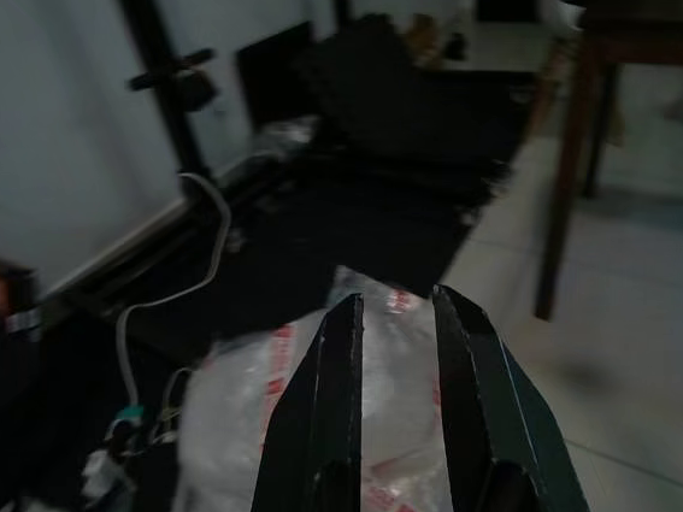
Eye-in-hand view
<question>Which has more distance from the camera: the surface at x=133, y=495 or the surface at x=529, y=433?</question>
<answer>surface at x=133, y=495</answer>
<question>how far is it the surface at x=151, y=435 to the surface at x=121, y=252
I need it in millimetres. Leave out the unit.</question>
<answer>518</answer>
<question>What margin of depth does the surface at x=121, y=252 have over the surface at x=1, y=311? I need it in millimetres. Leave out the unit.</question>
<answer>406</answer>
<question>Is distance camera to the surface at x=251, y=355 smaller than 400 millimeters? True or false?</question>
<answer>False</answer>
